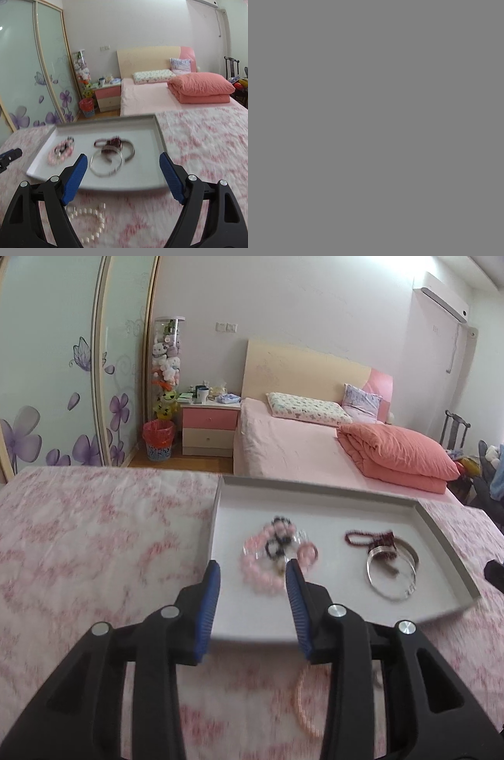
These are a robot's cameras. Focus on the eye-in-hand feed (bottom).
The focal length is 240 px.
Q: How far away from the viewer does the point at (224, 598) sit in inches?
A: Around 8 inches
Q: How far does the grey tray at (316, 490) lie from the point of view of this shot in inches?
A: Around 13 inches
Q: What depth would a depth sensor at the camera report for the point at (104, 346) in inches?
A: Around 37 inches
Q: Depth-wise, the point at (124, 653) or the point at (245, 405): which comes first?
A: The point at (124, 653)
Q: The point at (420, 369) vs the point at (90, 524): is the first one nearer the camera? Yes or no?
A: No
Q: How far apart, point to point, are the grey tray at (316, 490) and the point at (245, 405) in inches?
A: Around 66 inches
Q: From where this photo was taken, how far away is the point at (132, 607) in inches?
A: Around 7 inches
